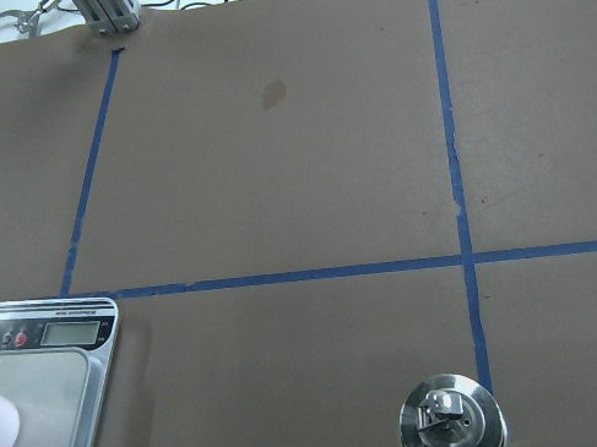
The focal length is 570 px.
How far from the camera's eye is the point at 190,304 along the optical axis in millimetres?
536

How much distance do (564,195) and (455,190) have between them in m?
0.097

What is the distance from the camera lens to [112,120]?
68.5 cm

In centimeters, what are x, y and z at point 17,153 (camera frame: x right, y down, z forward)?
(-33.0, -8.2, 69.4)

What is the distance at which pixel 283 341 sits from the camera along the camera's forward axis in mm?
495

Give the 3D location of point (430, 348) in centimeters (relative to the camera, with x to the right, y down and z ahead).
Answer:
(10.9, 10.3, 46.0)

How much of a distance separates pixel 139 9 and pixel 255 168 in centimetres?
30.6

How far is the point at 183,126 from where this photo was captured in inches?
25.68

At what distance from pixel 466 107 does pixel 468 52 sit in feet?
0.253

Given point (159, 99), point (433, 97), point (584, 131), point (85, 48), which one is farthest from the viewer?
point (85, 48)

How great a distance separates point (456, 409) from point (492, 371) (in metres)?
0.201

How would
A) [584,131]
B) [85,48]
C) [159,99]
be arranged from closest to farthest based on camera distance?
[584,131] < [159,99] < [85,48]

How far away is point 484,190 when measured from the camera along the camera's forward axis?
521 mm

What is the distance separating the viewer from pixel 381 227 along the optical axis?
0.528m

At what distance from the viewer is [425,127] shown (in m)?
0.573

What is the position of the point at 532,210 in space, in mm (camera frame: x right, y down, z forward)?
(211, -12, 499)

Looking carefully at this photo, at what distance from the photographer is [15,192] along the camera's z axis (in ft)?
2.173

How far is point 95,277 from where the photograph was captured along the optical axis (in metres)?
0.578

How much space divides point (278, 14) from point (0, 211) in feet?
1.302

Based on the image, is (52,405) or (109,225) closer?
(52,405)

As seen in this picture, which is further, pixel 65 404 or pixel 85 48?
pixel 85 48

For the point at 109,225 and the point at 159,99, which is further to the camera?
the point at 159,99

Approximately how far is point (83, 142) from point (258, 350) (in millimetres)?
346
